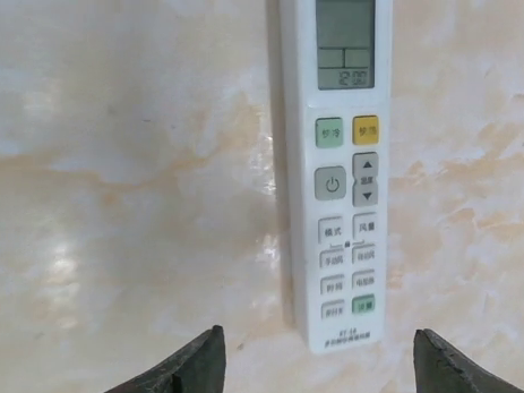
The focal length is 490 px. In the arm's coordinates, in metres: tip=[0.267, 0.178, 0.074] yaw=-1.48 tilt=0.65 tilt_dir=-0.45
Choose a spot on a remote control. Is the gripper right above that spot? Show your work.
Remote control: at (336, 26)
Where the gripper would land: (265, 274)
Gap right in the image ~ 0.021 m
Gap up in the image ~ 0.092 m
Image right, in the arm's axes = (cos(yaw), sin(yaw)) = (cos(-1.48), sin(-1.48)) = (0.091, -0.996)
Image up, in the arm's axes = (-sin(yaw), cos(yaw)) = (0.996, 0.091)
Move = gap right * image right + gap up * image up = 0.021 * (0.091, -0.996) + 0.092 * (0.996, 0.091) = (0.094, -0.013) m
Goal = tip + move = (0.267, 0.178) + (0.094, -0.013) = (0.361, 0.165) m
Length of the move = sqrt(0.094**2 + (-0.013)**2) = 0.095 m
Lined up (within 0.02 m)? 0.095 >= 0.02, so no
